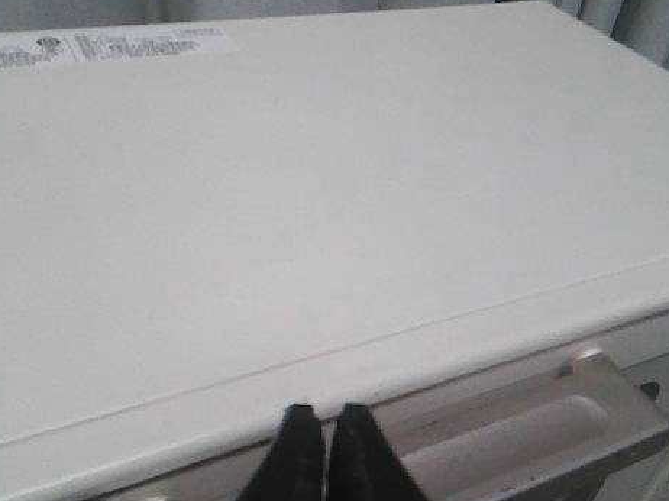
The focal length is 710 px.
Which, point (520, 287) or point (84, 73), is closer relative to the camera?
point (520, 287)

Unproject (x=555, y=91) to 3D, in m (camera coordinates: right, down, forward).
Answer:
(0.084, -0.061, 0.275)

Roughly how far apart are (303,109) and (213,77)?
0.036 meters

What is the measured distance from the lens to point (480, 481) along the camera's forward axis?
151mm

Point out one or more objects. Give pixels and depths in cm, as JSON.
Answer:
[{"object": "door handle", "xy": [504, 435], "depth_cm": 15.7}]

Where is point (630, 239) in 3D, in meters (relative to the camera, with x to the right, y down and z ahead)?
(0.083, -0.003, 0.202)

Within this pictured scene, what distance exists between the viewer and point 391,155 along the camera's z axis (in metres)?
0.224

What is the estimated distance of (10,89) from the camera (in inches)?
8.95

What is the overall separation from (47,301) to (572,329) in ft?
0.400

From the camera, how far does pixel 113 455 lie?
12.9 cm

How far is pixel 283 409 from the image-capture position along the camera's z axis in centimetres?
14.2

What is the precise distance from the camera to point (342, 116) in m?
0.239

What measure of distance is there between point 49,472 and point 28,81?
0.494ft

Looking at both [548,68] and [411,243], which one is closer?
[411,243]

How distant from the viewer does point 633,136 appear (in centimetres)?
25.3

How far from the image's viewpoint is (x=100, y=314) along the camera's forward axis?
0.155 metres

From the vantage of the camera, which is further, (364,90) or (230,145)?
(364,90)

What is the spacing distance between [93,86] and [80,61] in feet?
0.061
